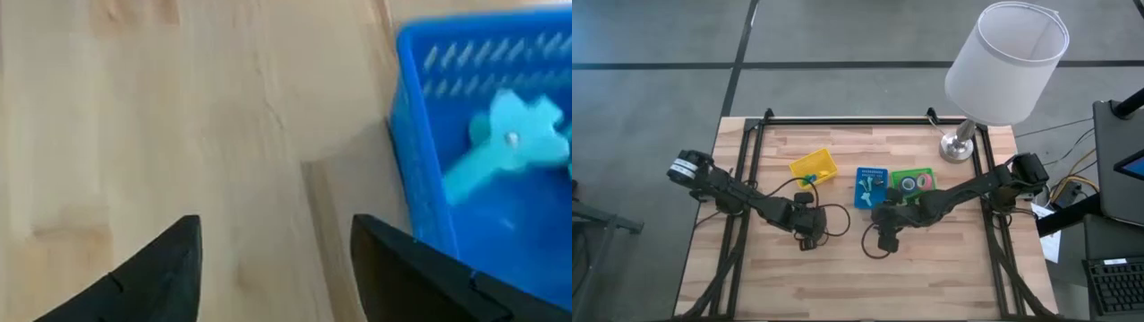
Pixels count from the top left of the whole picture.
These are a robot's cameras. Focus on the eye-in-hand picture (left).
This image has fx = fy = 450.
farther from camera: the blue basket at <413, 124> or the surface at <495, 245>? surface at <495, 245>
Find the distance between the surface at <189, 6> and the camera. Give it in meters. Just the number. 0.226
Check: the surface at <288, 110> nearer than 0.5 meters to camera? yes
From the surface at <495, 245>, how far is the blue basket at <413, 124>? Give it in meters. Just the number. 0.082
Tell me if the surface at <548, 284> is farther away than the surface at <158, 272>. yes
